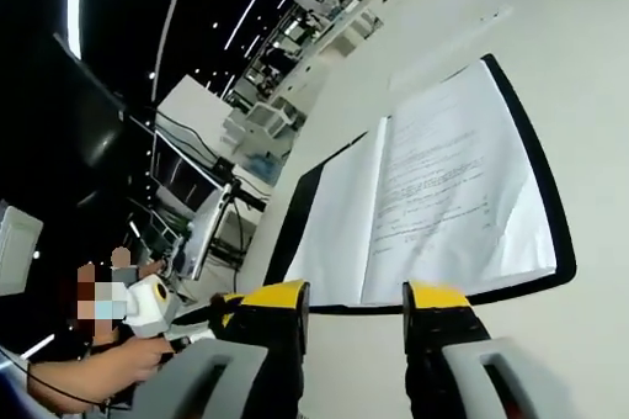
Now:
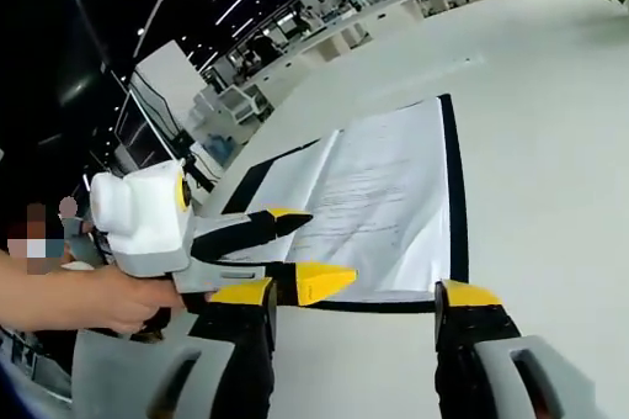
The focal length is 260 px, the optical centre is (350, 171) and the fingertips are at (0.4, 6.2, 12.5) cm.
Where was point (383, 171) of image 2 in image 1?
[450, 149]
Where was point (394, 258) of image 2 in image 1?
[493, 240]
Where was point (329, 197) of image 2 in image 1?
[398, 190]
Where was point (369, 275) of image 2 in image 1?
[468, 265]
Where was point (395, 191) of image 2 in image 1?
[471, 167]
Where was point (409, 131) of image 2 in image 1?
[463, 101]
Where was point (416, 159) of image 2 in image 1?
[482, 129]
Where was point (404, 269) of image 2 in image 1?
[508, 250]
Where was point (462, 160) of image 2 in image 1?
[530, 121]
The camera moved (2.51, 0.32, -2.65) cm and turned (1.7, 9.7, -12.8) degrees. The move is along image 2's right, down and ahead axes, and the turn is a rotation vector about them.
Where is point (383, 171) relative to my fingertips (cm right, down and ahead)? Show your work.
In image 1: (450, 149)
Lens distortion: too large to triangulate
Depth ≈ 30.9 cm
Right of the camera = (x − centre x) × depth ÷ focal length = (383 − 350) × 30.9 ÷ 260 = 3.9 cm
Down from the camera = (y − centre y) × depth ÷ focal length = (171 − 171) × 30.9 ÷ 260 = 0.0 cm
From the fingertips = (right, down, depth) − fingertips = (3.9, 0.0, 30.9) − (0.4, 6.2, 12.5) = (3.5, -6.2, 18.4) cm
If I closed now, would that point be between the fingertips? no
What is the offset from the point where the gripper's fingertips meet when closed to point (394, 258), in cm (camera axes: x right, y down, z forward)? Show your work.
In image 1: (493, 240)
Lens distortion: too large to triangulate
Depth ≈ 20.3 cm
Right of the camera ≈ 3.6 cm
Down from the camera ≈ 7.1 cm
From the fingertips = (right, down, depth) − fingertips = (3.6, 7.1, 20.3) − (0.4, 6.2, 12.5) = (3.2, 0.9, 7.8) cm
If I closed now, would that point be between the fingertips? no
